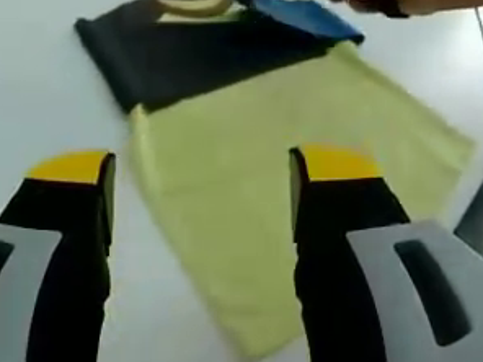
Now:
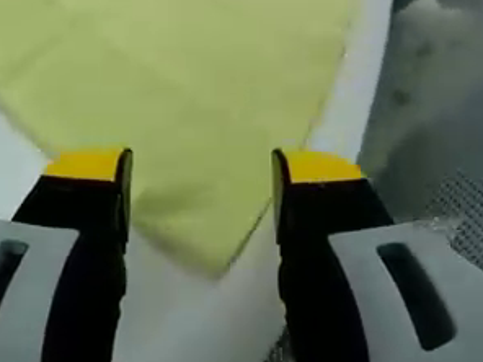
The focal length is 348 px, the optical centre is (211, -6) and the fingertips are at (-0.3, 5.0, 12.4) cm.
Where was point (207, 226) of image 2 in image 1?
[258, 328]
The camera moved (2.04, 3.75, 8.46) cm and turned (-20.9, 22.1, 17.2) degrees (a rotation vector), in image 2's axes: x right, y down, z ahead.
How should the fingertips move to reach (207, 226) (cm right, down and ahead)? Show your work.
Same point in image 1: (258, 328)
Lens distortion: too large to triangulate
Depth: about 13.4 cm
Right of the camera: about -0.2 cm
Down from the camera: about 10.7 cm
Offset = (right, down, depth) - fingertips = (-0.2, 10.7, 13.4) - (-0.3, 5.0, 12.4) = (0.1, 5.7, 1.0) cm
Would closing now pinch that exact spot? no
